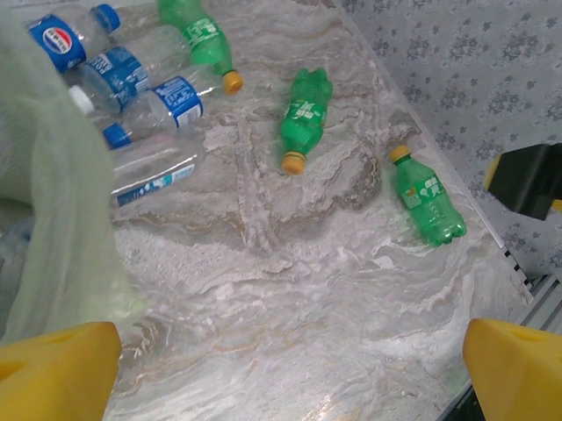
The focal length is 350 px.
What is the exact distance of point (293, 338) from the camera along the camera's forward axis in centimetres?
41.6

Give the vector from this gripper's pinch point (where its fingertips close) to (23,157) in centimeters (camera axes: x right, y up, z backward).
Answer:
(-14.7, 6.5, -9.6)

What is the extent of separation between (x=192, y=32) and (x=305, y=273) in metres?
0.343

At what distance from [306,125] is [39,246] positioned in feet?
1.281

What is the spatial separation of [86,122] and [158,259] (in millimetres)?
283

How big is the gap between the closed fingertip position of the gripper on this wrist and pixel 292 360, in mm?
345

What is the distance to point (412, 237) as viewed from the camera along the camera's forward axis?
53.1 cm

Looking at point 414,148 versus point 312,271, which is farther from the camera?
point 414,148

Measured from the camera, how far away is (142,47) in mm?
406

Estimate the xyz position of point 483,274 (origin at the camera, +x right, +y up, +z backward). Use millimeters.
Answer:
(325, -105, -560)

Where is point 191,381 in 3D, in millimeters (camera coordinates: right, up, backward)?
(-99, -181, -362)

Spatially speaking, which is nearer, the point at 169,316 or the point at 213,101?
the point at 169,316

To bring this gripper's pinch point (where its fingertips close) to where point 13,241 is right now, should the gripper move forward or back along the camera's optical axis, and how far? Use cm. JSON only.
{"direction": "forward", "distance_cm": 13.3}

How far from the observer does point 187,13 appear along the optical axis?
44.6 cm

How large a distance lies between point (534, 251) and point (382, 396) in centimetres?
42.5

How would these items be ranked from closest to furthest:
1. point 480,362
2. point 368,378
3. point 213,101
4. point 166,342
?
point 480,362
point 166,342
point 368,378
point 213,101

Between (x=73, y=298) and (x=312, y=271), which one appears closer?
(x=73, y=298)

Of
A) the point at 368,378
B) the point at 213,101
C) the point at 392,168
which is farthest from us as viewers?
the point at 392,168

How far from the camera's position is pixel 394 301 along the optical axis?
19.02 inches

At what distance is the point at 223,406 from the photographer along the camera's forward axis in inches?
14.37

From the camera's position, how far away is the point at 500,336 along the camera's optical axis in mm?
77

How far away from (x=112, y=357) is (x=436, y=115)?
0.711 metres

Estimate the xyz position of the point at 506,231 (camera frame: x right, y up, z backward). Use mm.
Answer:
(426, -39, -658)

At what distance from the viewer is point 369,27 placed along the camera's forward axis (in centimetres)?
70.5

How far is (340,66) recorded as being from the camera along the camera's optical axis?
23.56 inches

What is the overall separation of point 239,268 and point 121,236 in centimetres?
13.9

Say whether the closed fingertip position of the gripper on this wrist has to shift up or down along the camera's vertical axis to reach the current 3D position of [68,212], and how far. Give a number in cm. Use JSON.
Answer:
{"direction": "up", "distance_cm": 3.4}
